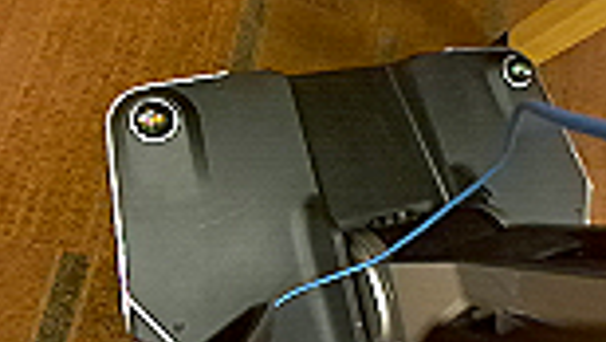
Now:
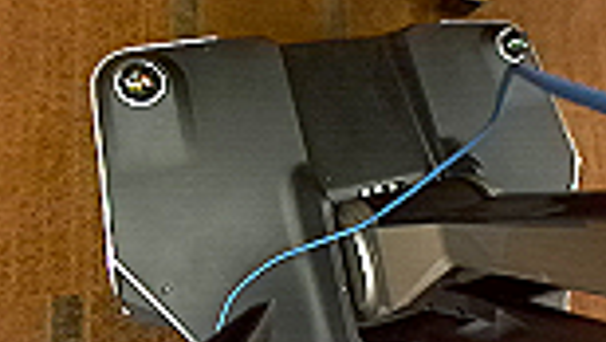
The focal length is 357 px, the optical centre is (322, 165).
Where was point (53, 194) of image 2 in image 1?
[90, 156]
